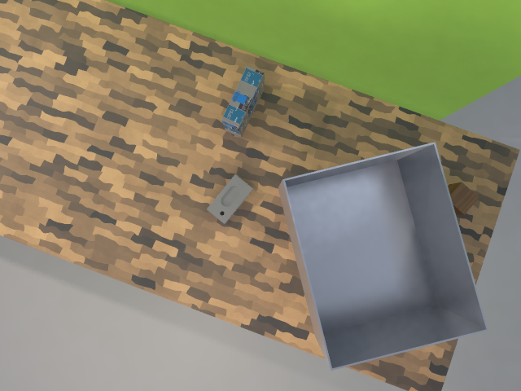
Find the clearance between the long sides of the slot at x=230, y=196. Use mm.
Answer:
23 millimeters
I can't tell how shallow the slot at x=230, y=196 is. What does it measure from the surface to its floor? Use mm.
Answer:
3 millimeters
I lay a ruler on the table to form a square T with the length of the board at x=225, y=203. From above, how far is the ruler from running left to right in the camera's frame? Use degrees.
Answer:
40 deg
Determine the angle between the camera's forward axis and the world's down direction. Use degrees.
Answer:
4 deg
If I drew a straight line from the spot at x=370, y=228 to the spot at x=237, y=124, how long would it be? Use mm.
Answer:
331 millimeters
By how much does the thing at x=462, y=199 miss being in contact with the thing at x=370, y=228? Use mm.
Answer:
51 millimeters
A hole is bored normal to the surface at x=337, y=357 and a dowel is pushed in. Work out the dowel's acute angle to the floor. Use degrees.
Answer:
0 deg
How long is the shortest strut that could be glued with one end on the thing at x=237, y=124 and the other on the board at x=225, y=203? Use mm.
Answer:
76 millimeters
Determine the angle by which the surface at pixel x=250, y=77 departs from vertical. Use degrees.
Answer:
90 deg
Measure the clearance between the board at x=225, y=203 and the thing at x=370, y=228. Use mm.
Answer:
49 millimeters
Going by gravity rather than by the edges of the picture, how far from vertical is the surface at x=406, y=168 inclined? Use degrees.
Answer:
0 deg
